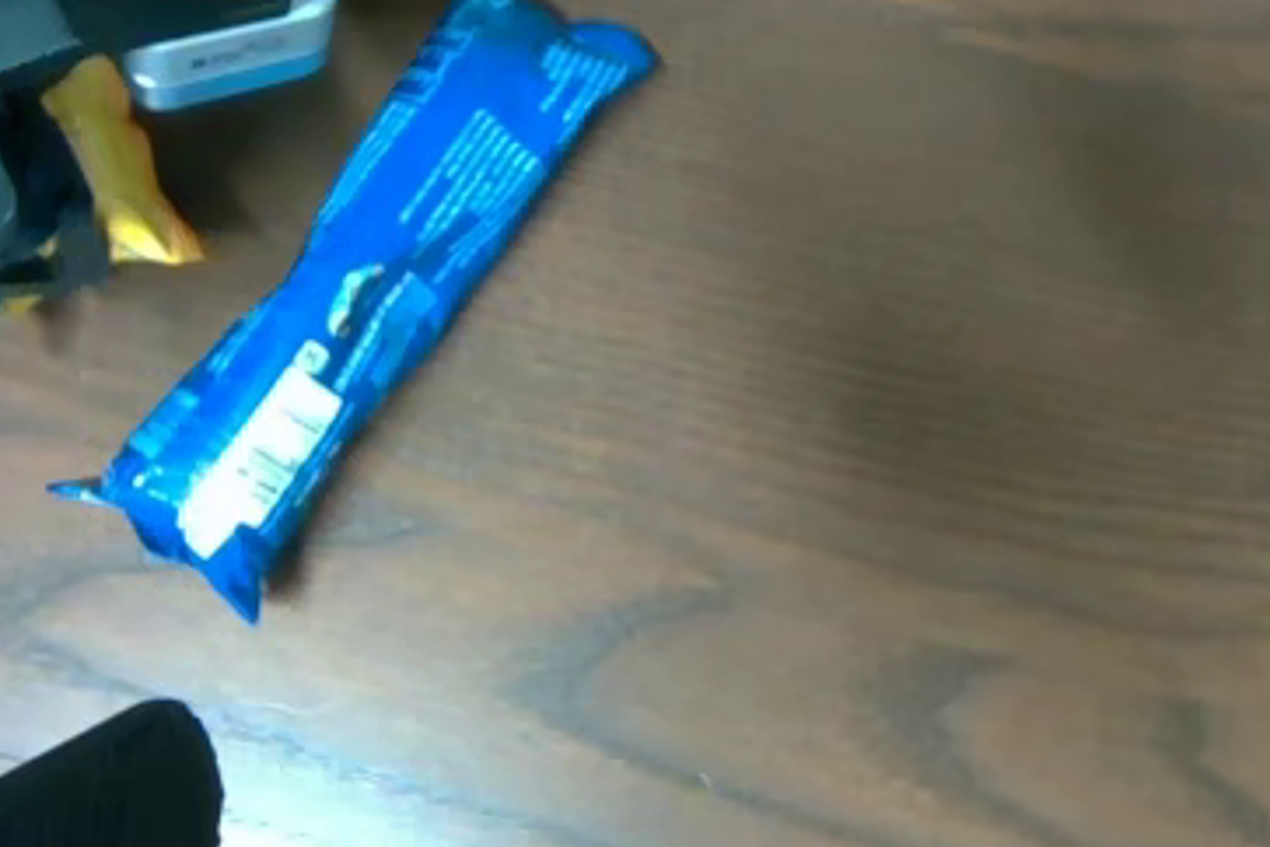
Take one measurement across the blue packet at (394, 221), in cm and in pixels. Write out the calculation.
True span ~ 16.8 cm
Endpoints: (156, 552), (549, 7)
Span in pixels = sqrt((549 - 156)**2 + (552 - 7)**2) = 672 px
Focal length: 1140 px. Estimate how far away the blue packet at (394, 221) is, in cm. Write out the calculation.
Distance = focal length * true span / span in pixels = 1140 * 16.8 / 672 = 28.5 cm
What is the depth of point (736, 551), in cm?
31.0
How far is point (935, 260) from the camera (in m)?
0.334
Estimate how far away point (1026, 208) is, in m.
0.341
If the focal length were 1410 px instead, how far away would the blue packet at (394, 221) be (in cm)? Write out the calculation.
Distance = focal length * true span / span in pixels = 1410 * 16.8 / 672 = 35.2 cm
